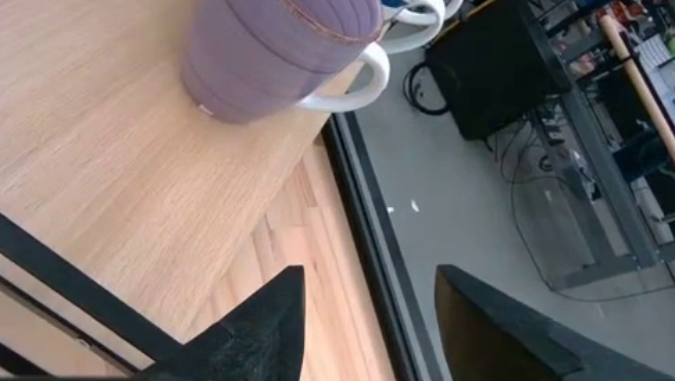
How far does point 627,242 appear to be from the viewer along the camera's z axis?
2.250 m

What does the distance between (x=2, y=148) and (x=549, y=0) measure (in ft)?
10.650

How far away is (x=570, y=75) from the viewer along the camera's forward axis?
8.144ft

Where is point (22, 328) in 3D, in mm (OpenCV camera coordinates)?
(-209, 92, 292)

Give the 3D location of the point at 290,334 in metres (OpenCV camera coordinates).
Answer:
(-0.008, 0.026, 0.081)

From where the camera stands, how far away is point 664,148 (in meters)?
2.182

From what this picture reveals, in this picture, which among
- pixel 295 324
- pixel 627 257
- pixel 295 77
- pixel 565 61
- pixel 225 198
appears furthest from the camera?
pixel 565 61

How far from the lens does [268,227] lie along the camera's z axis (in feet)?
1.489

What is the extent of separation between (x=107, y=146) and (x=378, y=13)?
15.9 cm

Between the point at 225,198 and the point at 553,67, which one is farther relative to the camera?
the point at 553,67

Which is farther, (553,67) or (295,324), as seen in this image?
(553,67)

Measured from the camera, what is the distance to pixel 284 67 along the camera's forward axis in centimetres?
22.4

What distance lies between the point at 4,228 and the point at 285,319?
136mm

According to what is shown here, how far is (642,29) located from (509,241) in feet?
4.483

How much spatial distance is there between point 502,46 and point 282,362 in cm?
254.1

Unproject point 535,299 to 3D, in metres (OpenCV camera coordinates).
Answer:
(1.057, 0.584, 2.390)

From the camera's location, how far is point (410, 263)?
188.4 centimetres

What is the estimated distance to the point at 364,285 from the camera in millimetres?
504

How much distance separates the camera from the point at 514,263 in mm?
2411

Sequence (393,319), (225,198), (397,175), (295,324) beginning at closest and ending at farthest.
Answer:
(295,324) < (225,198) < (393,319) < (397,175)

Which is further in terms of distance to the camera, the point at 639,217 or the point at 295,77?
the point at 639,217

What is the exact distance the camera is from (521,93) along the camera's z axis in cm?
232.7

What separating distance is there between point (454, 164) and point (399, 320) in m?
2.047
